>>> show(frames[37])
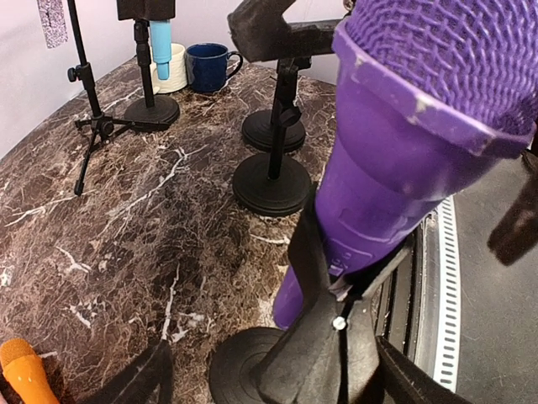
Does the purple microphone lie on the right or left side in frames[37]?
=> right
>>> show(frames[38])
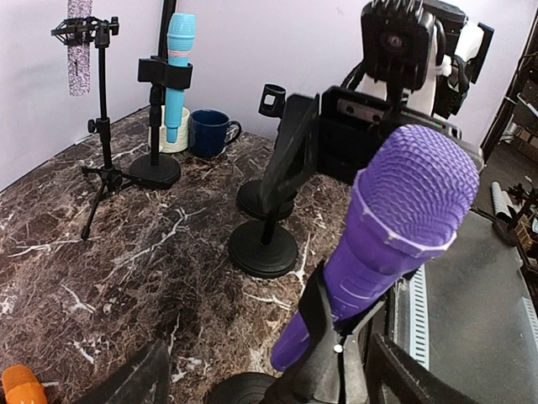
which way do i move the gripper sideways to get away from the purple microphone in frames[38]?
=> left
